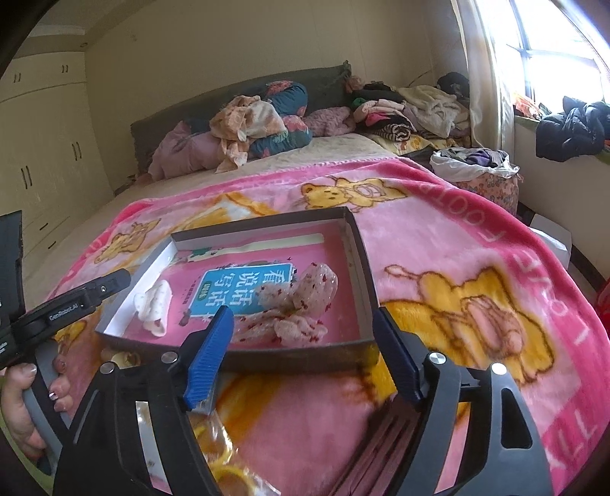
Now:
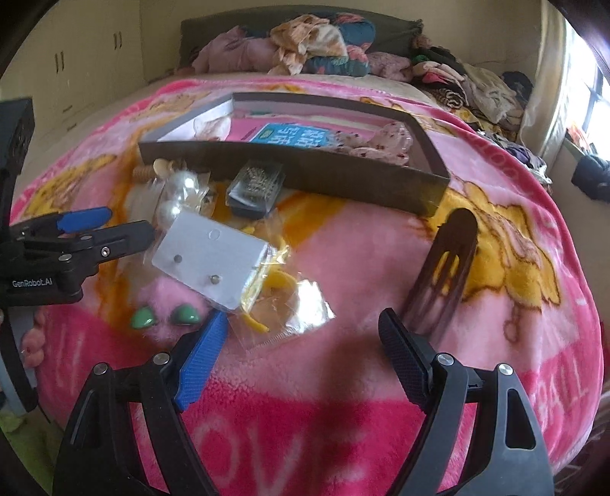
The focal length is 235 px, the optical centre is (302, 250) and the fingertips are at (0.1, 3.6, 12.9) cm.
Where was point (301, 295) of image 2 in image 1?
[251, 485]
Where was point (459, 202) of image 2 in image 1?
[413, 318]
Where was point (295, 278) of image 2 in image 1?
[242, 474]
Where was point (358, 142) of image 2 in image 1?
[283, 299]
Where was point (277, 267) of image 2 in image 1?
[225, 468]
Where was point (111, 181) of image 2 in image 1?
[88, 357]
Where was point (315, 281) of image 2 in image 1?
[261, 472]
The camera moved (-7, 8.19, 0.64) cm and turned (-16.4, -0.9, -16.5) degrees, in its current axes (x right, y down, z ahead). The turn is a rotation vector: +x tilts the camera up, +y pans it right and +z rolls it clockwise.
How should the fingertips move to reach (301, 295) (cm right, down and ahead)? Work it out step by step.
In image 1: (251, 485)
Lens distortion: too large to triangulate
Depth by eye: about 12.2 cm
Right of the camera = (x - centre x) * depth / focal length = (301 - 302) * 12.2 / 235 = -0.1 cm
Down from the camera = (y - centre y) * depth / focal length = (295 - 250) * 12.2 / 235 = 2.3 cm
From the fingertips = (right, down, depth) - fingertips = (-0.1, 2.3, 12.2) - (0.1, 3.6, 12.9) = (-0.2, -1.3, -0.7) cm
Between the fingers? maybe
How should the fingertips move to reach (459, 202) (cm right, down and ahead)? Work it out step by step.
In image 1: (413, 318)
Lens distortion: too large to triangulate
Depth by eye: about 19.9 cm
Right of the camera: about 16.2 cm
Down from the camera: about -5.0 cm
From the fingertips = (right, down, depth) - fingertips = (16.2, -5.0, 19.9) - (0.1, 3.6, 12.9) = (16.1, -8.6, 7.0) cm
Between the fingers? no
